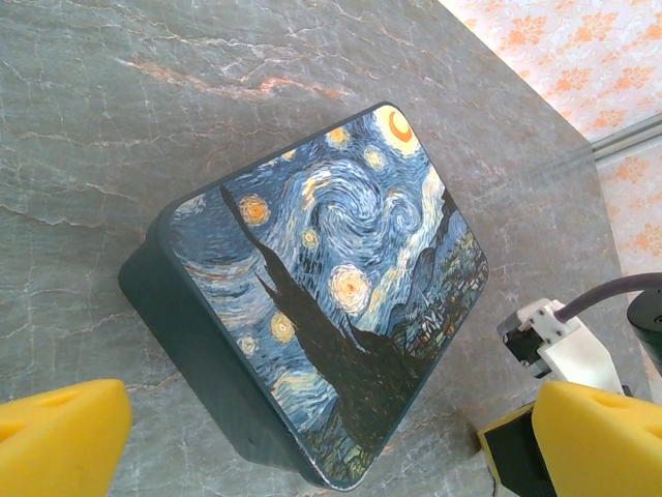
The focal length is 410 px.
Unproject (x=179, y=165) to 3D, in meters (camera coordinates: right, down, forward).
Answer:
(-0.083, -0.048, 0.230)

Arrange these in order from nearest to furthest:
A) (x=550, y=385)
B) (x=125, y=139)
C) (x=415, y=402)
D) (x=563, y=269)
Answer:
(x=550, y=385) < (x=125, y=139) < (x=415, y=402) < (x=563, y=269)

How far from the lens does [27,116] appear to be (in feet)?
0.621

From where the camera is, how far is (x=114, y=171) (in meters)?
0.207

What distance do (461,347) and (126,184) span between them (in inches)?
10.98

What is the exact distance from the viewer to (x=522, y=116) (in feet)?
1.885

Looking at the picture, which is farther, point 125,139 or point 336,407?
point 125,139

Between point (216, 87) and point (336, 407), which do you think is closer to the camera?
point (336, 407)

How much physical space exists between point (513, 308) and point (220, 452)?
0.323 m

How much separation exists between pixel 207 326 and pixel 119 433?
55 mm

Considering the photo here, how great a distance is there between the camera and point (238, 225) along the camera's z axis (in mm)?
155

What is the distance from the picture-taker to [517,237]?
0.460 m

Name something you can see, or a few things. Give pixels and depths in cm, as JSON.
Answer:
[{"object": "white connector", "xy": [548, 337], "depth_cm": 24.7}]

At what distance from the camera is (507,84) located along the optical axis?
57.6cm

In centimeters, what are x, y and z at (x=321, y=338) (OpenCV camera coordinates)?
(-0.2, 3.6, 16.5)

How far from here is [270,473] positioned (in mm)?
212

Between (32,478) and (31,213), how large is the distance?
0.151 m

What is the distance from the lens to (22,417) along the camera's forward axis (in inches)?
2.84
